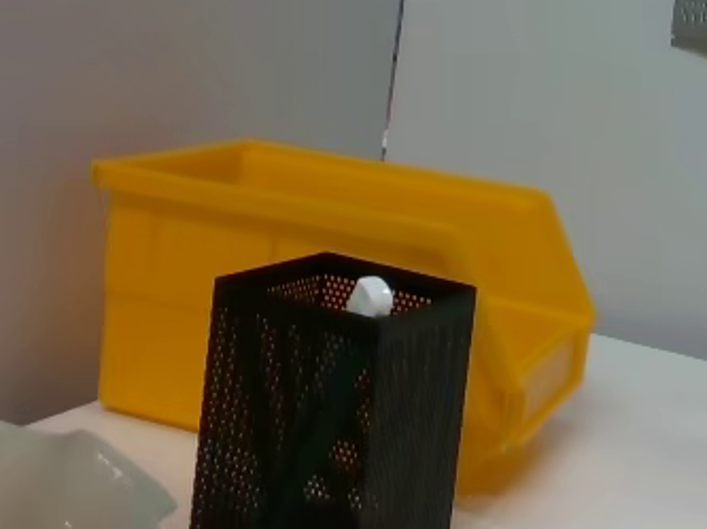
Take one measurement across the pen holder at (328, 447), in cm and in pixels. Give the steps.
Real size ≈ 9.6 cm
Edge pixels: (202, 416), (460, 442)
Size in the image = √((460 − 202)² + (442 − 416)²) = 259 px
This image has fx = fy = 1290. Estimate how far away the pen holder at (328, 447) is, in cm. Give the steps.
Distance = focal length × real size / size in the image = 1290 × 9.6 / 259 = 47.8 cm
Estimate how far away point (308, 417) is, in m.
0.444
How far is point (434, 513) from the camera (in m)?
0.484
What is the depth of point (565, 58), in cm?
89.9
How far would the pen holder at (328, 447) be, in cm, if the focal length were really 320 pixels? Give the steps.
Distance = focal length × real size / size in the image = 320 × 9.6 / 259 = 11.9 cm
